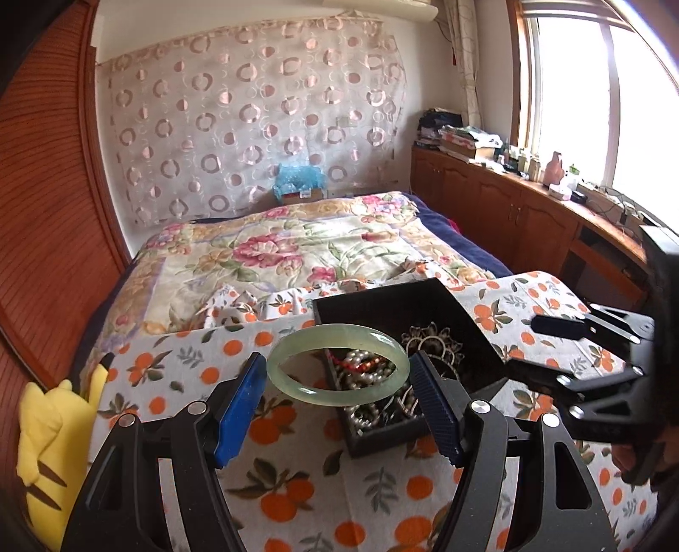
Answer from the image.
### Checking: how far is the spot at <425, 236> from my camera right now?
A: 4853mm B: 1062mm C: 2270mm D: 497mm
B

### Find the depth of the spot at <507, 335>.
A: 77mm B: 257mm C: 472mm D: 140mm
B

### The spot at <402, 197> farther than the spot at <501, 314> by?
A: 1067mm B: 1994mm
A

### what is distance of the spot at <402, 407> to the camera
A: 196mm B: 300mm C: 462mm
A

